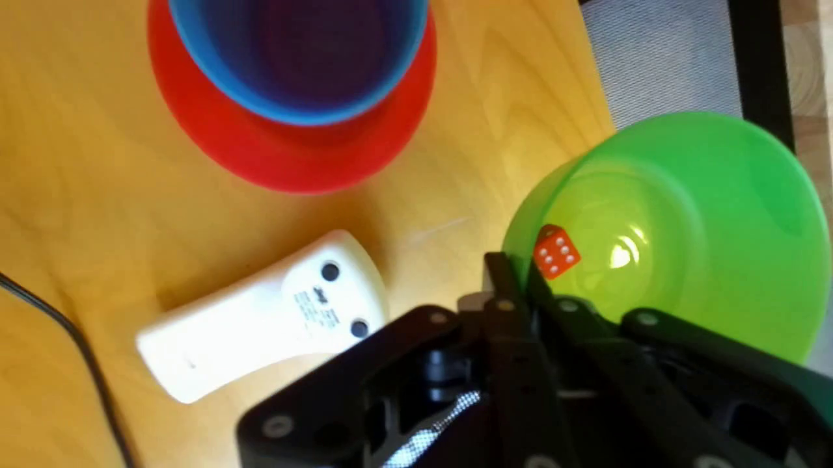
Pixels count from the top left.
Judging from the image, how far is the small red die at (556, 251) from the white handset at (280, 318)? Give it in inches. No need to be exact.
About 6 inches apart.
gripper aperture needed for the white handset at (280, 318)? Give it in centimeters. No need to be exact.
roughly 5 centimeters
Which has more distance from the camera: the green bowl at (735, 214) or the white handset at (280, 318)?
The white handset is the farther one.
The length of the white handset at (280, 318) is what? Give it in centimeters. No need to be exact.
About 13 centimeters, I think.
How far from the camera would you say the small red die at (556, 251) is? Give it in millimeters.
Close to 196 millimeters.
